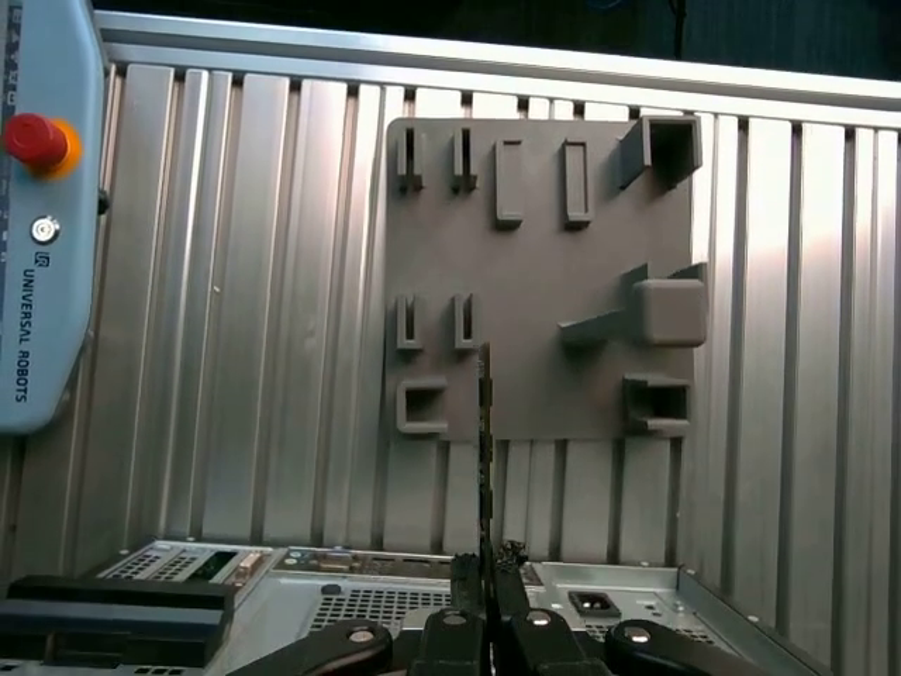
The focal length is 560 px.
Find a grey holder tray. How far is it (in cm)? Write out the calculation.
Position in the image: (539, 235)
Edge pixels: (386, 280), (704, 277)
Size in the image = √((704 − 386)² + (280 − 277)²) = 318 px
True size ≈ 19.9 cm
Distance from the camera = focal length × true size ÷ size in the image = 560 × 19.9 ÷ 318 = 35.0 cm
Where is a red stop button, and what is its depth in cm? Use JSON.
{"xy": [35, 140], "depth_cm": 31.1}
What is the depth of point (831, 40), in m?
1.243
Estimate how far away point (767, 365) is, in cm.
38.1
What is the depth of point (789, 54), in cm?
123.1
